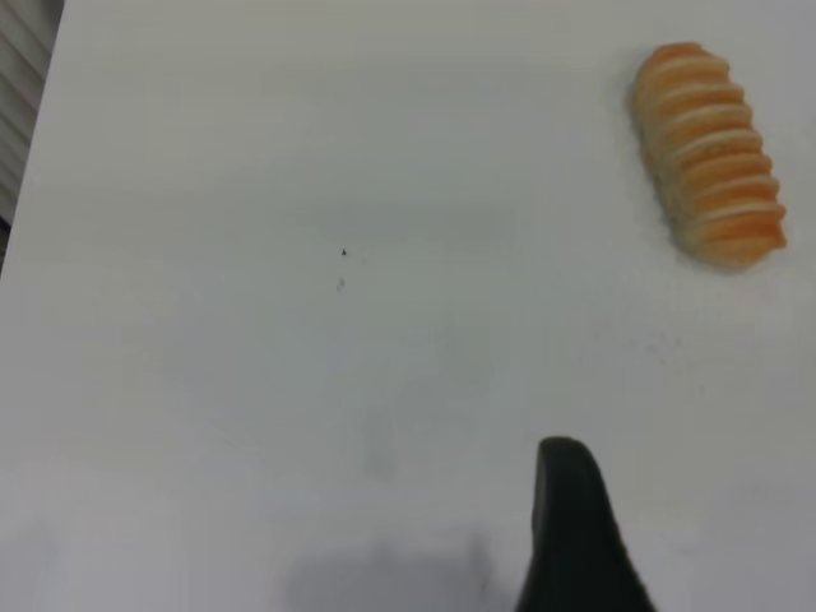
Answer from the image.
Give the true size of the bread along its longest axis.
5.7in.
